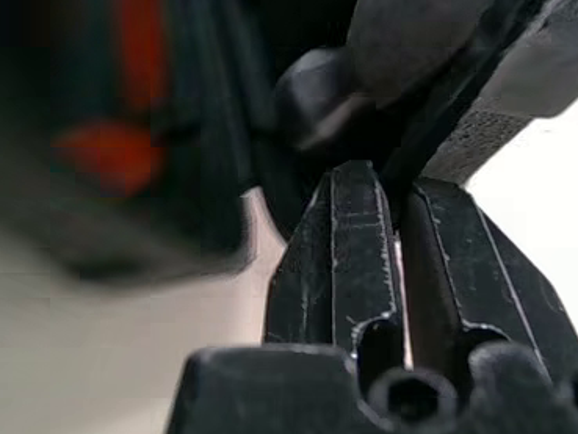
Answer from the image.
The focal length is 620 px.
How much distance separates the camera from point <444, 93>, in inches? 3.6in
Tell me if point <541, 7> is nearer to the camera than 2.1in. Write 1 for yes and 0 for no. 0
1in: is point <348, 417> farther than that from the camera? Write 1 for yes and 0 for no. 1
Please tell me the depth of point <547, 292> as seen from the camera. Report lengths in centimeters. 6.8cm
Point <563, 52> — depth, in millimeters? 80mm
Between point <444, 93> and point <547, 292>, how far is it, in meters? 0.035m
